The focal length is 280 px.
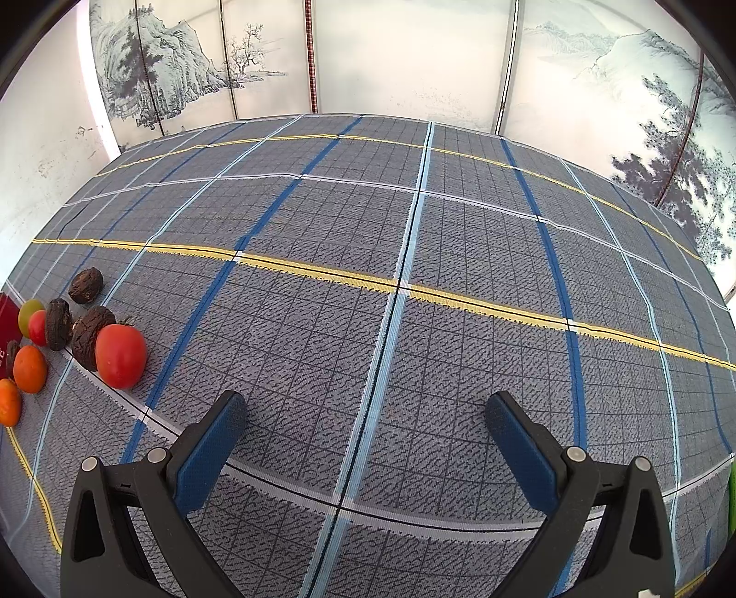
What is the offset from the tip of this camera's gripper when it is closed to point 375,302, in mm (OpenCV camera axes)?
(4, -41, 16)

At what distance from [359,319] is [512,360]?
78mm

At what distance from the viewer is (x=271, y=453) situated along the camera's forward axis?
10.0 centimetres

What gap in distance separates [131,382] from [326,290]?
0.389 feet

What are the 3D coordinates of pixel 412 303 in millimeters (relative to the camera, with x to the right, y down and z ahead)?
(24, -5, 145)

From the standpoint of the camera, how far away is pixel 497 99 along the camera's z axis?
49.0 centimetres

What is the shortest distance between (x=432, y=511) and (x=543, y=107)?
78.5 centimetres

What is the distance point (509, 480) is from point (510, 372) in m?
0.051

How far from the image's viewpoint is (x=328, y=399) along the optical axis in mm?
115

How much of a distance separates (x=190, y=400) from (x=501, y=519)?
0.147 meters

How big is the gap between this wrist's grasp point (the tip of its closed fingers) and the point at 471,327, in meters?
0.060

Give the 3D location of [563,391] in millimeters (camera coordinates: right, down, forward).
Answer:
(99, 39, 113)

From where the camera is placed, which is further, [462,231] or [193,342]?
[462,231]

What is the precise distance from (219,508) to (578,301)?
225 millimetres

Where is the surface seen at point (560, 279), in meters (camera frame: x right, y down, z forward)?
(0.130, -0.022, 0.157)

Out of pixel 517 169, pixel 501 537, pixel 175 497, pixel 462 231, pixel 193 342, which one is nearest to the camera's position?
pixel 175 497

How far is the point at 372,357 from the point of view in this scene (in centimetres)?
12.7

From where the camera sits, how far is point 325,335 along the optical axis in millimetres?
133

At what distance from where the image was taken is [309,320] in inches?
5.46

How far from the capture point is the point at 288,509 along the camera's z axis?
8.7cm

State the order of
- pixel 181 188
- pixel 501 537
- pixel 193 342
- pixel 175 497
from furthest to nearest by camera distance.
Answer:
1. pixel 181 188
2. pixel 193 342
3. pixel 501 537
4. pixel 175 497

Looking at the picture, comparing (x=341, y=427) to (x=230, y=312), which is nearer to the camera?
(x=341, y=427)

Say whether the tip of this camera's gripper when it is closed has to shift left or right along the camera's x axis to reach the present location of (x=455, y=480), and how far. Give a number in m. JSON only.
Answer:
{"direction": "right", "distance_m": 0.034}

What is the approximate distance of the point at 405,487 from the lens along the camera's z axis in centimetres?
9.3

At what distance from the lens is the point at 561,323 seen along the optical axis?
0.137m

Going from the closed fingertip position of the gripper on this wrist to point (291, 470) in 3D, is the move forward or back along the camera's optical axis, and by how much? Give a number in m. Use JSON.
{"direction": "back", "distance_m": 0.033}

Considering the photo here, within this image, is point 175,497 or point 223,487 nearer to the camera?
point 175,497
